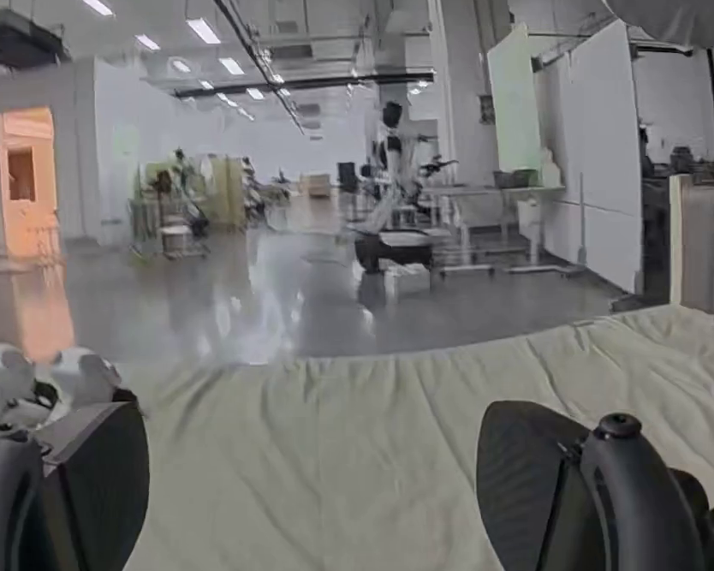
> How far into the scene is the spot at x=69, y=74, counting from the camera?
About 598.4 centimeters from the camera.
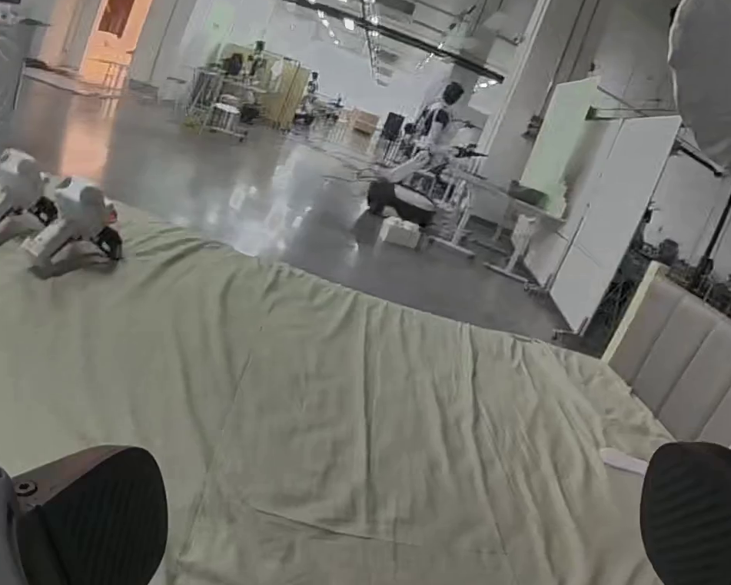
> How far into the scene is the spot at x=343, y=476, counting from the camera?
About 59.1 centimeters from the camera.
